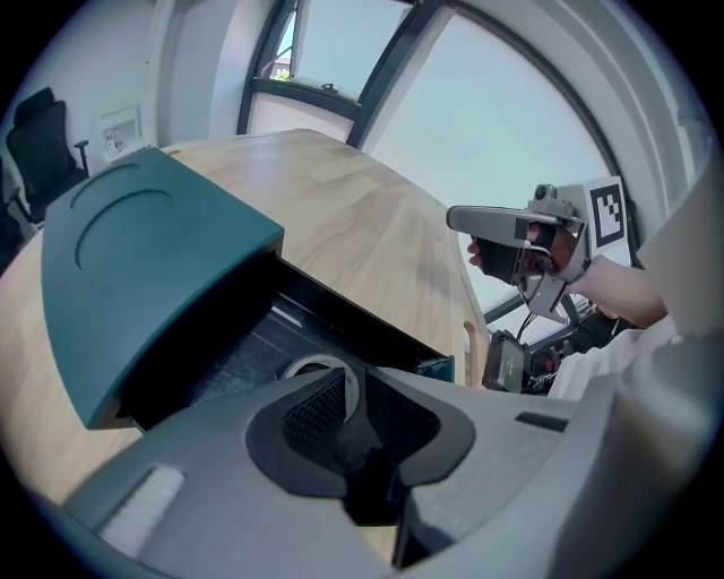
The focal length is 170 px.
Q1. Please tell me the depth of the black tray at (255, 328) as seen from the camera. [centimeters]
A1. Approx. 12.6 centimeters

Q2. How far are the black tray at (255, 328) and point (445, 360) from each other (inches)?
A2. Approx. 6.4 inches

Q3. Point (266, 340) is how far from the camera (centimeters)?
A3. Approx. 12.6 centimeters

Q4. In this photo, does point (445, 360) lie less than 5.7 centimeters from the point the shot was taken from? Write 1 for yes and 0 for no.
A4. 0

